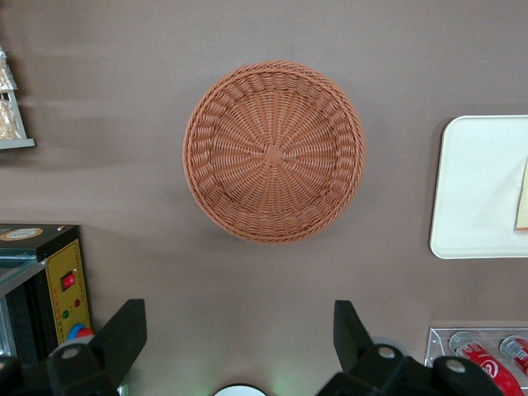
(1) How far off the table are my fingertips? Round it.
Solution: approx. 17 in
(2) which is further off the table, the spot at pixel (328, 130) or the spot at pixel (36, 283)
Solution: the spot at pixel (36, 283)
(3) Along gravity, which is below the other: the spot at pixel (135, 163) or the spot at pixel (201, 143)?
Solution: the spot at pixel (135, 163)
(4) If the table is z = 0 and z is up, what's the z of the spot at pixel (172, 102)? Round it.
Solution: approx. 0 in
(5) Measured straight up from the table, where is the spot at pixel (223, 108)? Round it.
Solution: approx. 1 in
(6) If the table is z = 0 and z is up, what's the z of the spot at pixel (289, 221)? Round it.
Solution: approx. 1 in
